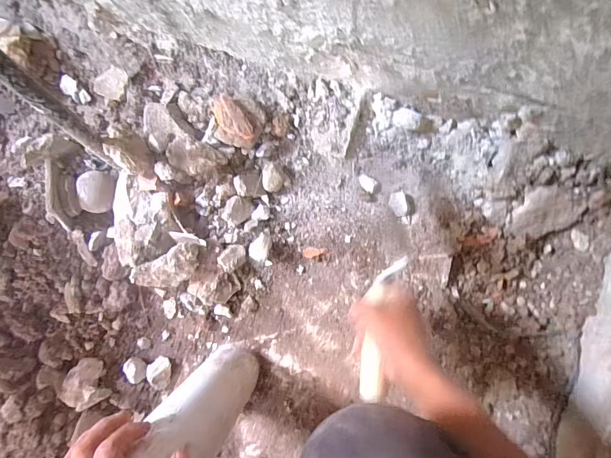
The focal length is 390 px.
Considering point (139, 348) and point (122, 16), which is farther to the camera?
point (139, 348)

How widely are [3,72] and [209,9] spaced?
0.230 meters

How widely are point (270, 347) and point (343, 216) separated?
0.242 metres

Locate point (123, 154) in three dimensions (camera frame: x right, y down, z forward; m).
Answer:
(-0.258, -0.105, 0.552)

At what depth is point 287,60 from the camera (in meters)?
0.549

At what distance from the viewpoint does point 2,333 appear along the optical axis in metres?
0.645

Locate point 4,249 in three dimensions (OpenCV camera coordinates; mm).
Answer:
(-482, 33, 623)

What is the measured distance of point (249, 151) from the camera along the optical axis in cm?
61.5

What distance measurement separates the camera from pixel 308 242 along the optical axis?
0.620m

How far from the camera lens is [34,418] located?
0.602 metres

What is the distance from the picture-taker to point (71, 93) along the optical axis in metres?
0.640

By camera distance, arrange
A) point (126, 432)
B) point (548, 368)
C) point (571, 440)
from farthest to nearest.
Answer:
point (548, 368) > point (571, 440) > point (126, 432)

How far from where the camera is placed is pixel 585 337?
1.863ft

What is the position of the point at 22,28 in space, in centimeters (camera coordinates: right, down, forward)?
(-44.0, -31.2, 60.4)

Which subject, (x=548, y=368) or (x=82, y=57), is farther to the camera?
(x=82, y=57)

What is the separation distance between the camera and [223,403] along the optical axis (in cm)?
46.4

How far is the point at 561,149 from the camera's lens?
52.6 cm

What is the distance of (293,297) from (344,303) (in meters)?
0.083

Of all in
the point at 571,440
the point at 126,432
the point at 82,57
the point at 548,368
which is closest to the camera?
the point at 126,432

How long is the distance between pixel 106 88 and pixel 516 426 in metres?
0.812

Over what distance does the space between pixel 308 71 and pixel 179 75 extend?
0.703ft

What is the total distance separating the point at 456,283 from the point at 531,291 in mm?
123

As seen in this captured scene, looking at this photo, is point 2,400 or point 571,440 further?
point 2,400
